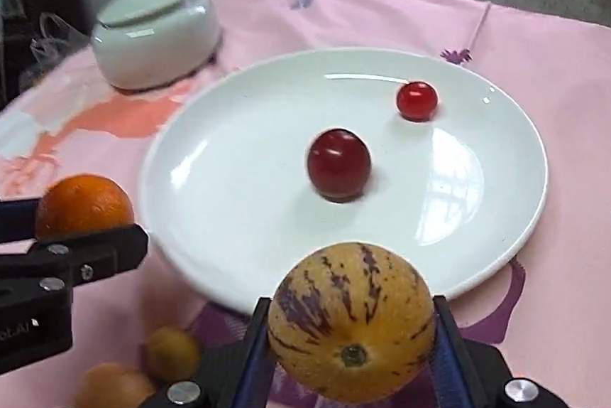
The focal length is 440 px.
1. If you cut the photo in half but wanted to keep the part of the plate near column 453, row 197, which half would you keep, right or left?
Right.
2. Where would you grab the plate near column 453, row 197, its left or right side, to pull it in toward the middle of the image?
Left.
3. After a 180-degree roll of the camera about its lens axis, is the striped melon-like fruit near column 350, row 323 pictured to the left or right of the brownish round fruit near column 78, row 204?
Left.
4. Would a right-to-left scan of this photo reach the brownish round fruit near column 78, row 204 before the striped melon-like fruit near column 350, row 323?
No.
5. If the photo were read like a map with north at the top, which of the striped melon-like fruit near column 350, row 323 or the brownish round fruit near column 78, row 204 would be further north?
The brownish round fruit.
